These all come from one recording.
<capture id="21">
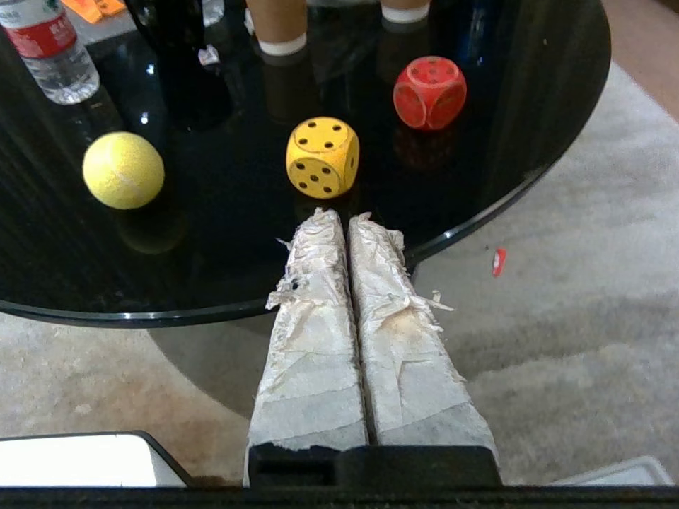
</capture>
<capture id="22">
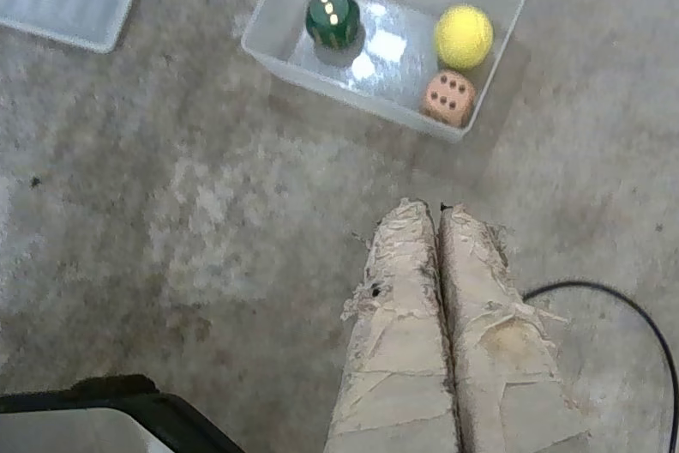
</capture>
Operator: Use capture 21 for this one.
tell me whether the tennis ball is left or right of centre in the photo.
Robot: Left.
